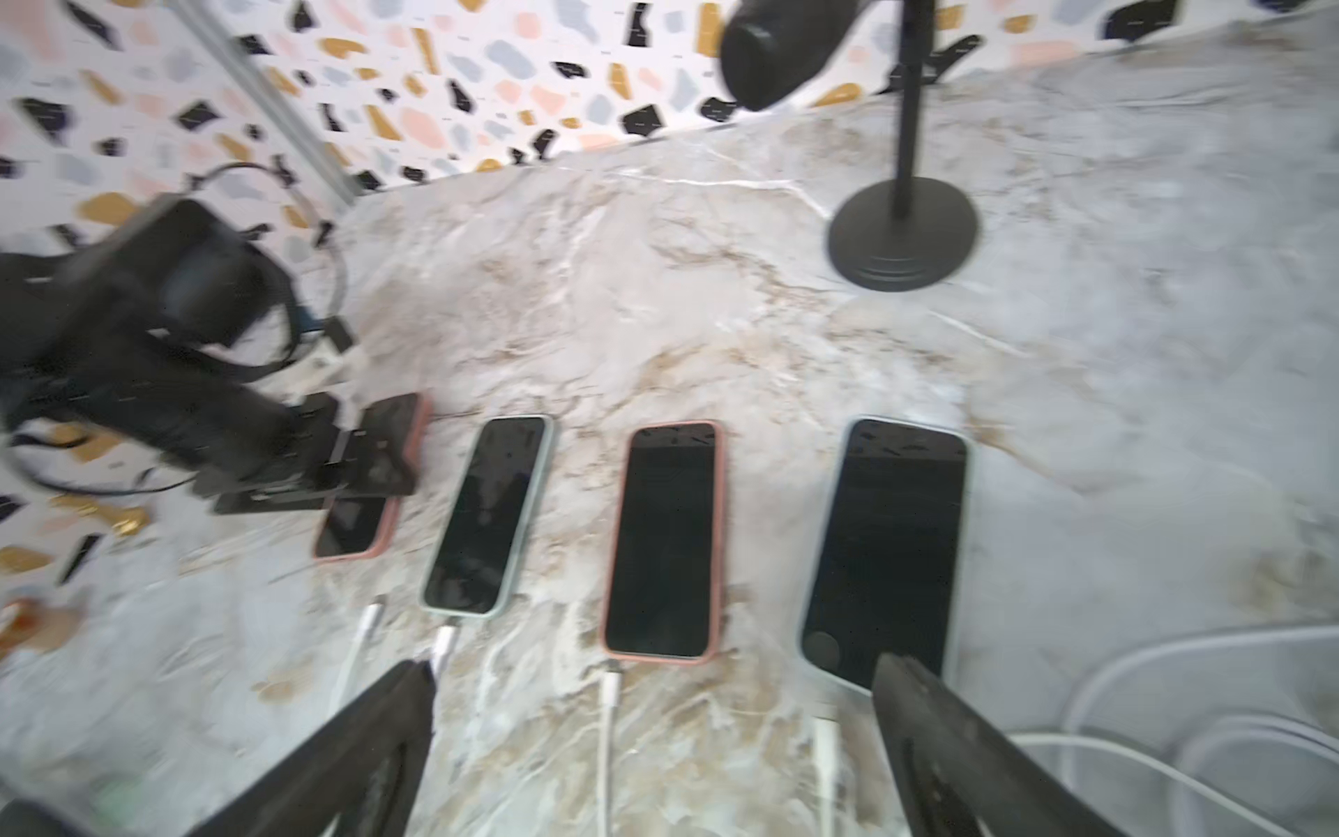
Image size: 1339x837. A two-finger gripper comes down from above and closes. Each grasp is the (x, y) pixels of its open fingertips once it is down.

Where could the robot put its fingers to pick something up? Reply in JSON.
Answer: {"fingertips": [[607, 534], [736, 534]]}

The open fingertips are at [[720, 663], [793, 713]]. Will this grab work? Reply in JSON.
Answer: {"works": false, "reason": "misses"}

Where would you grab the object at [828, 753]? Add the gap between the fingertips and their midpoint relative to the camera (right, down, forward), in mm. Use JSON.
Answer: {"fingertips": [[793, 753], [861, 768]], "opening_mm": 31, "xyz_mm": [81, 155, 226]}

